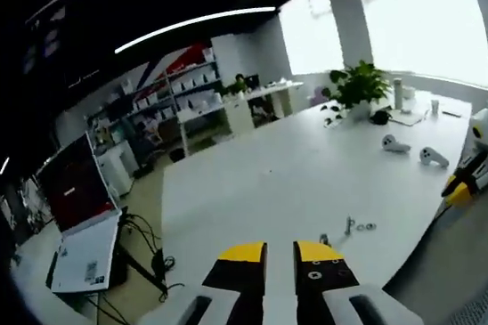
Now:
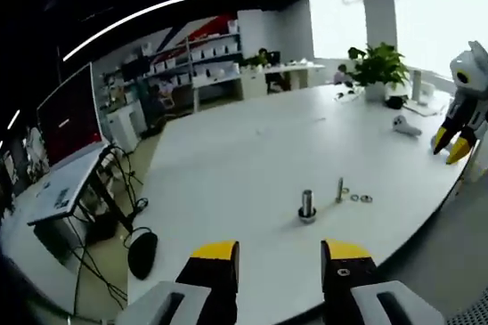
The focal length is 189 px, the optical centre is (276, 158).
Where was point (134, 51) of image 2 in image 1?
[115, 90]
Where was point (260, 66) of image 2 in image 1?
[241, 92]
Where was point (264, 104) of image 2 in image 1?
[257, 141]
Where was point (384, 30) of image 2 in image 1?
[357, 39]
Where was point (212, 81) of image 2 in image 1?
[197, 114]
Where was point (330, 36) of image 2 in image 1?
[305, 51]
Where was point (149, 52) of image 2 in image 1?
[129, 89]
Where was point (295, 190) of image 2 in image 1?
[308, 230]
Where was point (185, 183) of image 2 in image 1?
[205, 237]
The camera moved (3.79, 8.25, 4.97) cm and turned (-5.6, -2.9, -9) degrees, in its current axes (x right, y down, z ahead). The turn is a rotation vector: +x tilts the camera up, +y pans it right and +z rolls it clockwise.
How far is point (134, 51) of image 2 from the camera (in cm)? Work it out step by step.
Same point in image 1: (115, 90)
Lens distortion: too large to triangulate
Depth ≈ 408.9 cm
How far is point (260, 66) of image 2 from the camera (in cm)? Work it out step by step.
Same point in image 1: (241, 92)
Lens distortion: too large to triangulate
Depth ≈ 351.5 cm
